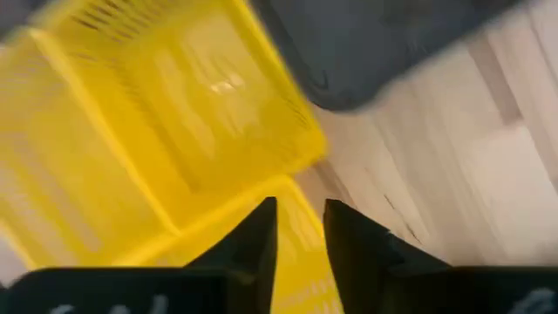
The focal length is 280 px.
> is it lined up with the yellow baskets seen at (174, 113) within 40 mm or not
No.
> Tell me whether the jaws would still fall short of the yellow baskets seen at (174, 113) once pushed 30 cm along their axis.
No.
